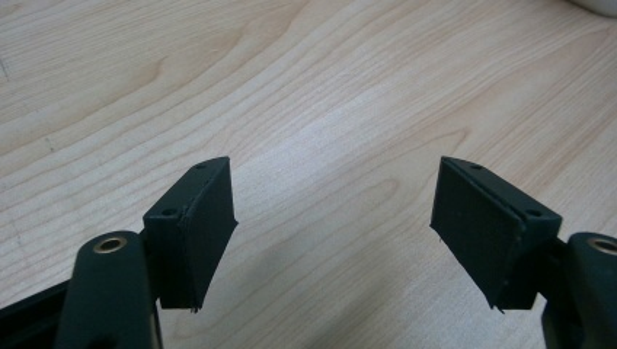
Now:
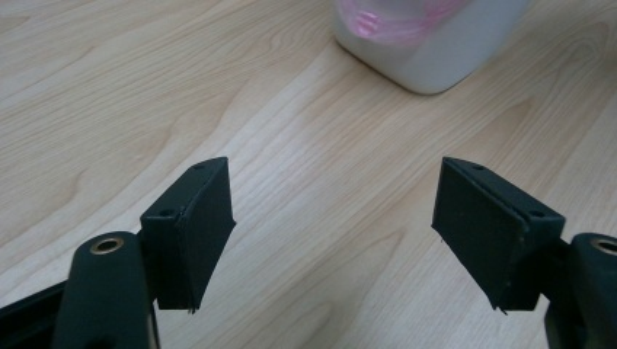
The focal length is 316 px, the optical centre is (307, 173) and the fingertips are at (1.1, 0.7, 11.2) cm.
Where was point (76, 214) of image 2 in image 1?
[161, 90]
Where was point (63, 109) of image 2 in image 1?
[144, 8]
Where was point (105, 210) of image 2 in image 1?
[184, 90]
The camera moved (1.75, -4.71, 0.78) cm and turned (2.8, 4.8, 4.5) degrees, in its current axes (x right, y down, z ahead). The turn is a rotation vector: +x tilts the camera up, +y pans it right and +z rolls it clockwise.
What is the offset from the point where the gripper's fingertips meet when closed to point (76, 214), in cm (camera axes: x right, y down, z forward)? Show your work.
Same point in image 1: (161, 90)
Lens distortion: small
With the camera's turn undone = (161, 90) rotated by (-2.8, -4.8, -4.5) degrees = (124, 116)
Parallax in y = 116 - 214 = -98 px
Pixels from centre = 116 - 173 = -57 px
Depth = (focal length × move down - pixels from centre × move ahead) / parallax = (316 × (-4.71) - (-57) × 0.78) / (-98) = (-1488.36 - (-44.46)) / (-98) = -1443.9 / (-98) = 14.7 cm
Right of the camera = (x - centre x) × depth / focal length = (76 - 307) × 14.7 / 316 = -10.7 cm
Down from the camera = (y - centre y) × depth / focal length = (214 - 173) × 14.7 / 316 = 1.9 cm
From the fingertips = (right, down, depth) - fingertips = (-10.7, 1.9, 14.7) - (1.1, 0.7, 11.2) = (-11.8, 1.2, 3.5) cm
Between the fingers? no
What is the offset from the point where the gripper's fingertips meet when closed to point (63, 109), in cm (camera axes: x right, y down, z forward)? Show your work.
Same point in image 1: (144, 8)
Lens distortion: small
With the camera's turn undone = (144, 8) rotated by (-2.8, -4.8, -4.5) degrees = (101, 34)
Parallax in y = 34 - 109 = -75 px
Pixels from centre = 34 - 173 = -139 px
Depth = (focal length × move down - pixels from centre × move ahead) / parallax = (316 × (-4.71) - (-139) × 0.78) / (-75) = (-1488.36 - (-108.42)) / (-75) = -1379.94 / (-75) = 18.4 cm
Right of the camera ≈ -14.4 cm
Down from the camera ≈ -3.8 cm
From the fingertips = (right, down, depth) - fingertips = (-14.4, -3.8, 18.4) - (1.1, 0.7, 11.2) = (-15.5, -4.5, 7.2) cm
Between the fingers? no
